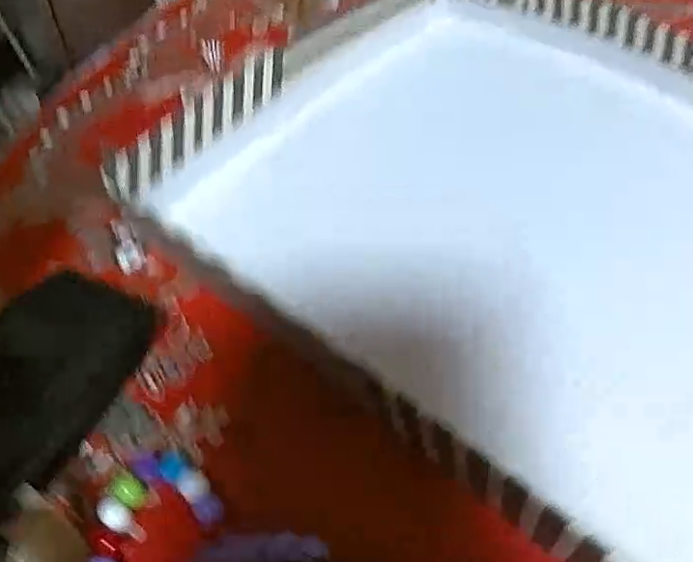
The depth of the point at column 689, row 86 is 236 millimetres.
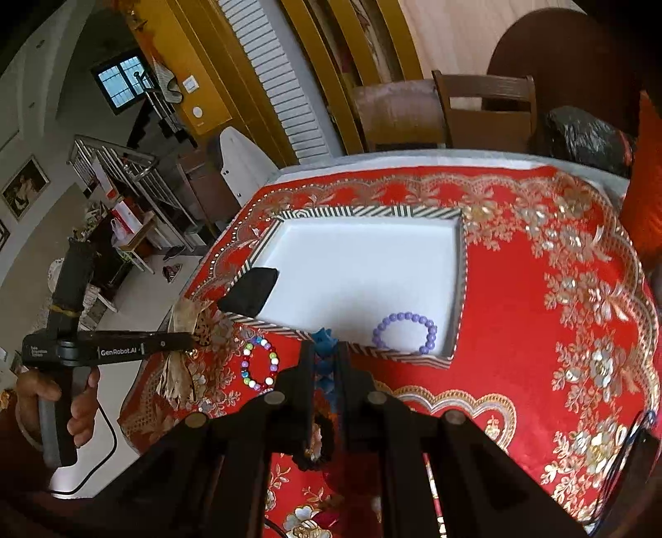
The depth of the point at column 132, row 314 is 2064 millimetres.
